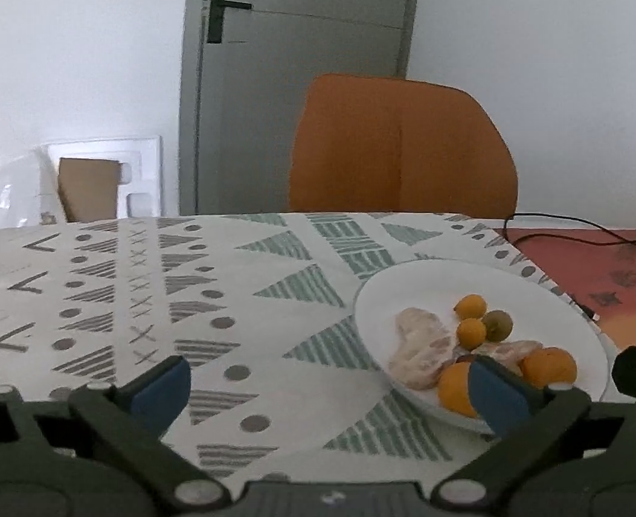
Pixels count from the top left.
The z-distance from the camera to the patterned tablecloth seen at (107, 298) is 34.9 cm.
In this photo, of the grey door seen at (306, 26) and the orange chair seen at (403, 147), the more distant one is the grey door.
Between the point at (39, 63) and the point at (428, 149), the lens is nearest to the point at (428, 149).
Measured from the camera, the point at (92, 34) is 128.4 cm away.
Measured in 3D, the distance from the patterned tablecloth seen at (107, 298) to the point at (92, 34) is 138.2 cm.
